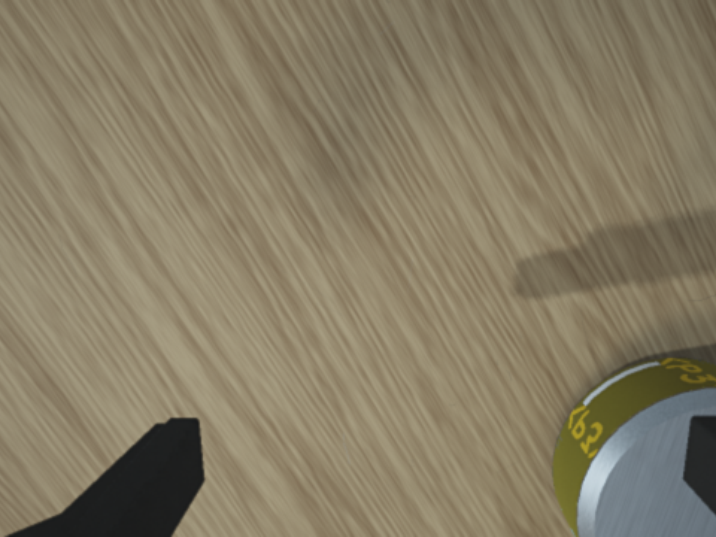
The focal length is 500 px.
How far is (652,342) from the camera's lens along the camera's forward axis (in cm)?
17.7

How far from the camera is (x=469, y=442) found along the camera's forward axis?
7.47 inches

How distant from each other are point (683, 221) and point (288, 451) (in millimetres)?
168

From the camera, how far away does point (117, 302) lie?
0.621ft

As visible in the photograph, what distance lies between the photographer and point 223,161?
0.177 metres

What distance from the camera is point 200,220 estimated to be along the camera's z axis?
18.2 cm

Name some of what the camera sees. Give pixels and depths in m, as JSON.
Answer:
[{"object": "can", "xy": [646, 443], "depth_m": 0.148}]

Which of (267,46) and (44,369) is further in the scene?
(44,369)

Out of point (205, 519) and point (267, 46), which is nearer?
point (267, 46)

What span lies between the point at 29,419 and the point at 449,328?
163 mm

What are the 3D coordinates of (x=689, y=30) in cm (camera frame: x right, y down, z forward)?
(11.0, -7.9, 15.7)

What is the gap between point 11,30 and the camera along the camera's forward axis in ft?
0.573

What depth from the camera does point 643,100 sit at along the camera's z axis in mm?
163

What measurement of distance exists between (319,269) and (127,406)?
0.298 ft

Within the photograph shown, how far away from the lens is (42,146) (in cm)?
18.1

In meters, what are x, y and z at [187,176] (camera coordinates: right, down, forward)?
(-0.059, -0.032, 0.179)

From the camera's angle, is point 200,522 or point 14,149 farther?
point 200,522

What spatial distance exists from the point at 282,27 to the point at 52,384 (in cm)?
15.4
